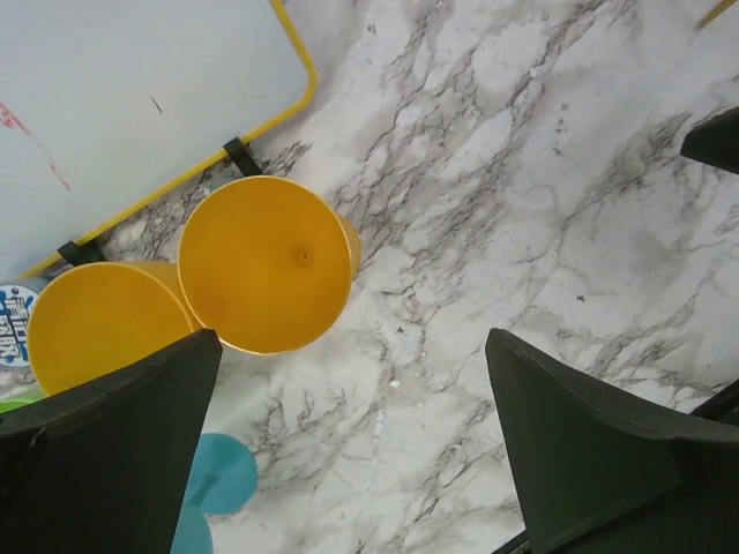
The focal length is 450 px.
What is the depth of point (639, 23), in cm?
35.6
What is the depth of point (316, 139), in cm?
36.7
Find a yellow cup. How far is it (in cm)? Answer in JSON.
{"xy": [106, 314], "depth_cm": 25.9}
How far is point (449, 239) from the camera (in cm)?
37.4
